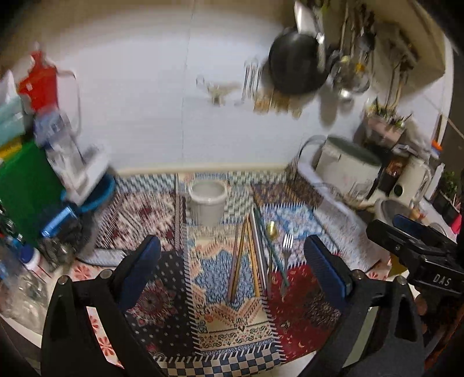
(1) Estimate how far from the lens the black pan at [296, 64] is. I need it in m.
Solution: About 0.381m from the camera.
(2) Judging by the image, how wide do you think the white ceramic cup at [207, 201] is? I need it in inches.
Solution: Around 3.4in across.
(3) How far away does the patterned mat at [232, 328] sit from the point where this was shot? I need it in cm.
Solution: Estimated at 24.1cm.
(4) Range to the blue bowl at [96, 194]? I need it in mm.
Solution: Looks like 392mm.
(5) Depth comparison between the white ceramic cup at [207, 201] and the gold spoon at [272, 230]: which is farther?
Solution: The gold spoon lies farther out.
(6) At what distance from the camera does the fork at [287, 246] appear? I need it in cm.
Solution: Approximately 41.0cm.
